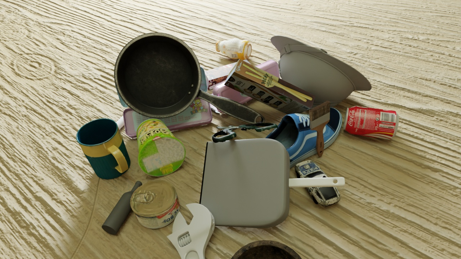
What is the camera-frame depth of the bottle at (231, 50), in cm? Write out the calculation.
Edge pixels: (215, 47), (251, 49)
Real span parallel to the image plane ≈ 11.2 cm
Span in the image = √((251 − 215)² + (49 − 47)²) = 36 px
Focal length ≈ 330 px
Distance = focal length × real span ÷ span in the image = 330 × 11.2 ÷ 36 = 102.7 cm
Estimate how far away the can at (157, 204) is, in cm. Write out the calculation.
Edge pixels: (130, 204), (179, 204)
Real span parallel to the image plane ≈ 9.3 cm
Span in the image = 179 − 130 = 49 px
Distance = focal length × real span ÷ span in the image = 330 × 9.3 ÷ 49 = 62.6 cm
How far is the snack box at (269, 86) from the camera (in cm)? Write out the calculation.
Edge pixels: (230, 71), (308, 109)
Real span parallel to the image plane ≈ 19.8 cm
Span in the image = √((308 − 230)² + (109 − 71)²) = 87 px
Distance = focal length × real span ÷ span in the image = 330 × 19.8 ÷ 87 = 75.1 cm
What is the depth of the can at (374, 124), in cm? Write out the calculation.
Edge pixels: (345, 119), (398, 125)
Real span parallel to the image plane ≈ 11.7 cm
Span in the image = √((398 − 345)² + (125 − 119)²) = 53 px
Distance = focal length × real span ÷ span in the image = 330 × 11.7 ÷ 53 = 72.8 cm
